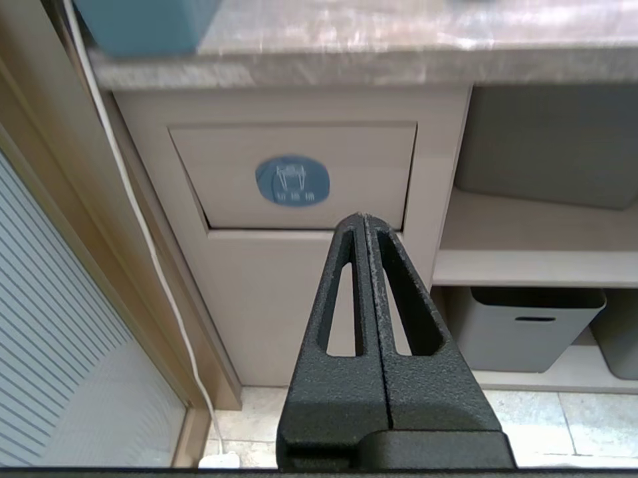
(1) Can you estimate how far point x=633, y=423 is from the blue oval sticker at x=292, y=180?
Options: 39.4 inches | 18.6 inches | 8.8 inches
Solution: 39.4 inches
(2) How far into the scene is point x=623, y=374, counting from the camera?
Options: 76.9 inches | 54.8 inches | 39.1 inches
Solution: 39.1 inches
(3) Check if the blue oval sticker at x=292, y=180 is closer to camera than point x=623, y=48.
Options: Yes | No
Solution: No
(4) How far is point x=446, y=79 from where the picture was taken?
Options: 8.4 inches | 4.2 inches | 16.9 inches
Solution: 16.9 inches
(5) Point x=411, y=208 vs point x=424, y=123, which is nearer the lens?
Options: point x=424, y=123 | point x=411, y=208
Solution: point x=424, y=123
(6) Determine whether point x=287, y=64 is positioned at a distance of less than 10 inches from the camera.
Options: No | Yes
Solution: No
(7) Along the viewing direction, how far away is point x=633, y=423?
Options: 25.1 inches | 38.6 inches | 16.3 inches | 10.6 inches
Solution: 38.6 inches
